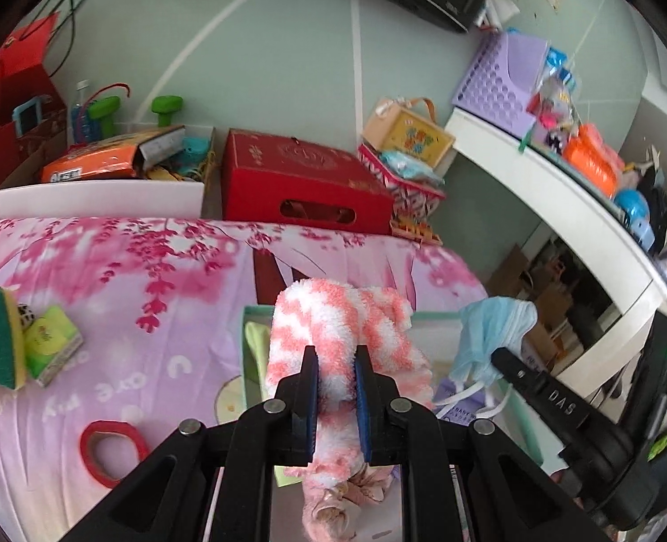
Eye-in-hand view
What's the 3D distance pixel 314,494 to pixel 514,399?
A: 265 millimeters
B: 531 millimeters
A: 265 millimeters
What depth does the camera see pixel 292,367 at?
A: 171 millimeters
B: 115 millimeters
B: 115 millimeters
Say which is more distant from the camera: pixel 444,283 or pixel 314,494.
A: pixel 444,283
B: pixel 314,494
A: pixel 444,283
Depth to pixel 299,49, please.
A: 473 millimeters
B: 70 millimeters
C: 251 millimeters
D: 133 millimeters
A: 473 millimeters
What's the distance from my viewpoint to pixel 475,91?
A: 271 millimeters
B: 1189 millimeters
C: 567 millimeters
D: 2492 millimeters
C: 567 millimeters
does pixel 123,299 sit closer to the lens than pixel 514,399 does
A: Yes
B: No
A: Yes
Estimate the real-world distance between pixel 475,91 and pixel 444,283.
A: 287 millimeters
B: 581 millimeters
C: 142 millimeters
B: 581 millimeters
How far is it from pixel 299,49 over to pixel 123,299?
A: 611 millimeters
B: 303 millimeters
A: 611 millimeters
